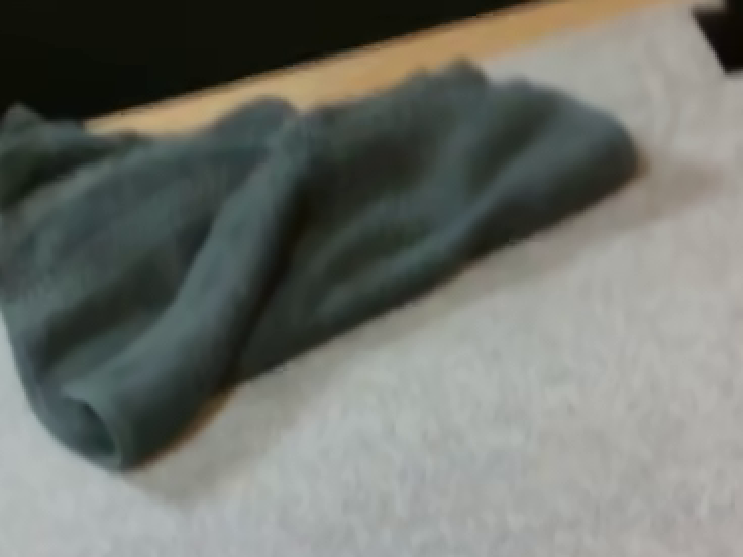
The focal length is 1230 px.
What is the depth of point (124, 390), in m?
0.426
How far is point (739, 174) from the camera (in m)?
0.447
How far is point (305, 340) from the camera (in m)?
0.441
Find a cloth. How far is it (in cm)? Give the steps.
Pixel: (160, 271)
Endpoints: (6, 327), (463, 64)
Apparent size = sqrt((463 - 6)^2 + (327 - 64)^2) = 527 px
Physical size: about 20.9 cm
Depth = focal length * physical size / apparent size = 1230 * 20.9 / 527 = 48.8 cm
